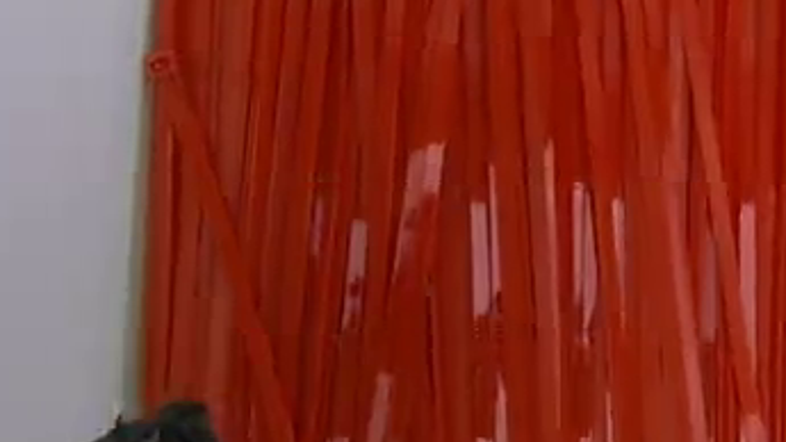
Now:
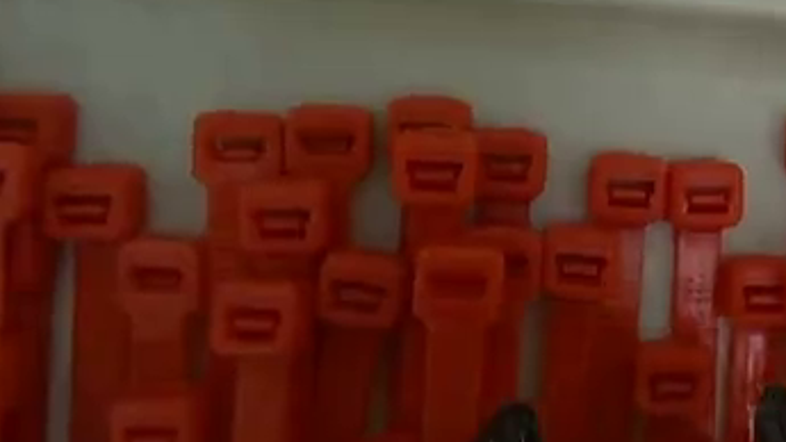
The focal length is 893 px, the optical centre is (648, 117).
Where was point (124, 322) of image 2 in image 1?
out of view
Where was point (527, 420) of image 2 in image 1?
on the gripper
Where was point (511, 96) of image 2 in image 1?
out of view
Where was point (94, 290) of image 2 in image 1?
out of view
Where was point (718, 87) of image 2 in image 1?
out of view
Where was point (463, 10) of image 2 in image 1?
out of view
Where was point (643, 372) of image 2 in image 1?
out of view
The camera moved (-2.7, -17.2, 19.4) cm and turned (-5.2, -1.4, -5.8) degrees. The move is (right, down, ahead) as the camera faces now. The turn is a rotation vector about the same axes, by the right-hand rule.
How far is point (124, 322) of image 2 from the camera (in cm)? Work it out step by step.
Same point in image 1: out of view, so can't triangulate
Depth: about 9.9 cm
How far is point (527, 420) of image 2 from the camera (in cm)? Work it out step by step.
Same point in image 1: it moves with the camera, so can't triangulate
Depth: about 8.5 cm
